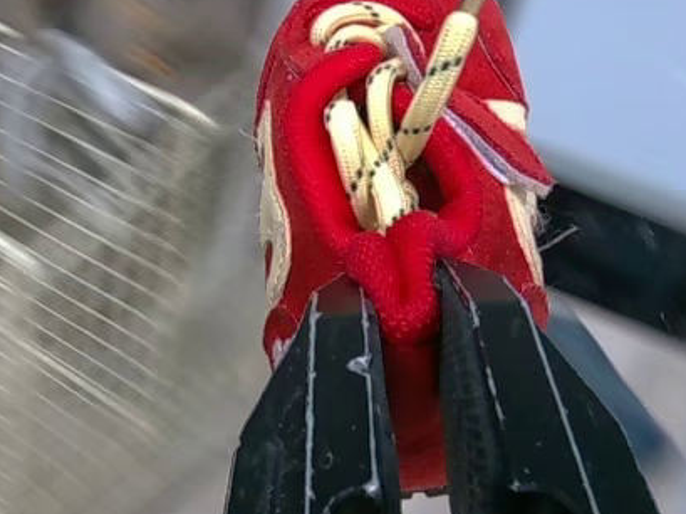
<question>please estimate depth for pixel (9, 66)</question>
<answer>27.5 centimeters.</answer>
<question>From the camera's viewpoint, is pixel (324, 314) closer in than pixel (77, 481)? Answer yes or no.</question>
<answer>Yes.</answer>
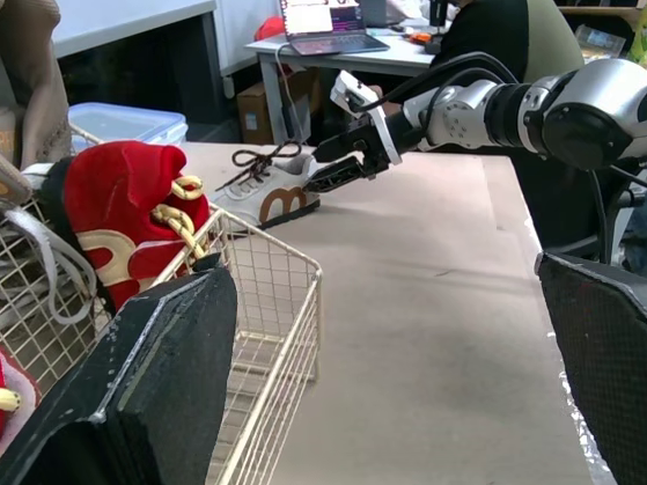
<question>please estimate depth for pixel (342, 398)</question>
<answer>33.6 centimeters.</answer>
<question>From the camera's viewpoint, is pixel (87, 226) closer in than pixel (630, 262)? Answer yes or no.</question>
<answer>Yes.</answer>
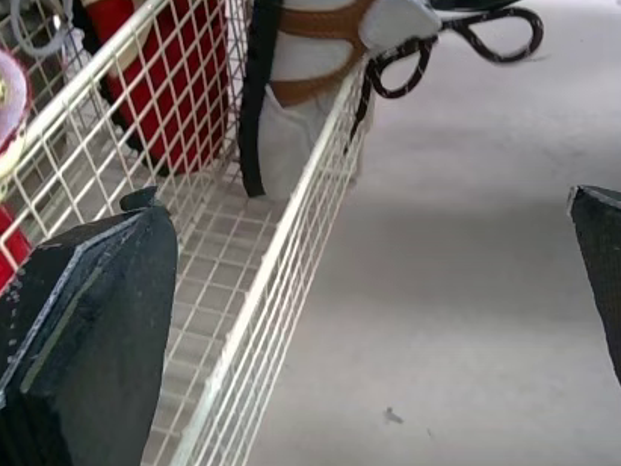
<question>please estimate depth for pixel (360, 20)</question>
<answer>19.8 centimeters.</answer>
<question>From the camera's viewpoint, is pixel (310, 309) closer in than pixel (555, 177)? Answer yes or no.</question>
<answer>Yes.</answer>
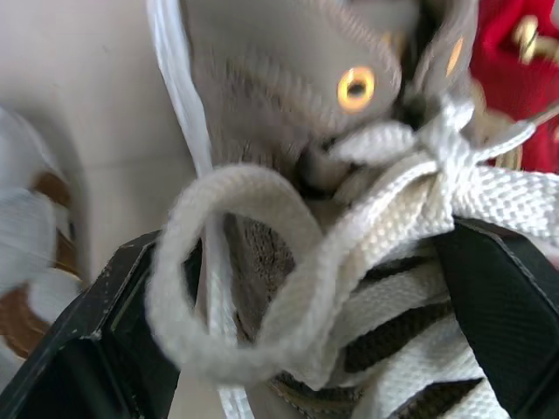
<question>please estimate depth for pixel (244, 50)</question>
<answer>7.7 centimeters.</answer>
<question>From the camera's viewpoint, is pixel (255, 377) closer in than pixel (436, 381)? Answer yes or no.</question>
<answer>Yes.</answer>
